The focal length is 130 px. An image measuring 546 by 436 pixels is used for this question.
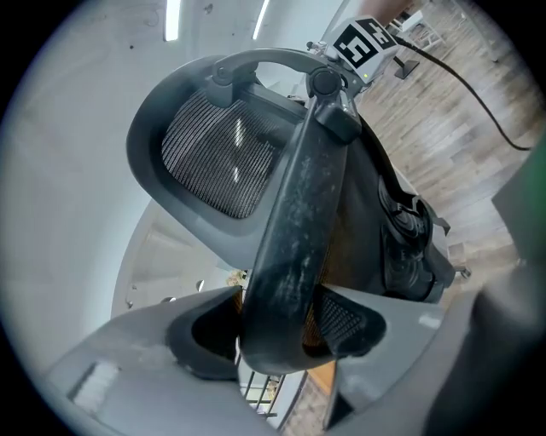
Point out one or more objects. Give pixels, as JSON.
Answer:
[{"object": "mesh headrest", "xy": [223, 153]}, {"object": "dark frame bar", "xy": [293, 213]}]

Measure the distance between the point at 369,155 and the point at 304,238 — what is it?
344mm

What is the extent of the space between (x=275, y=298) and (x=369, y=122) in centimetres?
257.6

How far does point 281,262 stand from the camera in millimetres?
96

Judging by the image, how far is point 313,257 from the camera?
3.87 inches

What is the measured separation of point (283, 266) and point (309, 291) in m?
0.03

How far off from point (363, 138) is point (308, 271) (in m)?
0.36

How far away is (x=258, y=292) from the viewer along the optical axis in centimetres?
9.2

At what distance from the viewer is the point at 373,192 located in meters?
0.23

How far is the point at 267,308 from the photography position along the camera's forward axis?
90 millimetres

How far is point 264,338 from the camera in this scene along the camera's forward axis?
86 millimetres

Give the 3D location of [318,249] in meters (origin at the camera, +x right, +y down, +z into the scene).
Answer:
(0.035, 0.023, 0.099)

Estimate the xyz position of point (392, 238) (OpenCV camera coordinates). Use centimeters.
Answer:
(26.7, 4.3, 23.5)

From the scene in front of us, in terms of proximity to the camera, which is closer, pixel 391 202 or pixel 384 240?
pixel 384 240

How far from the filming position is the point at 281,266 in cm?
9.6

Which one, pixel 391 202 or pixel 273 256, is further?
pixel 391 202

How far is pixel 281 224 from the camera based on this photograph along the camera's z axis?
3.90 inches

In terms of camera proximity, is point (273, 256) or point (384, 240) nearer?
point (273, 256)
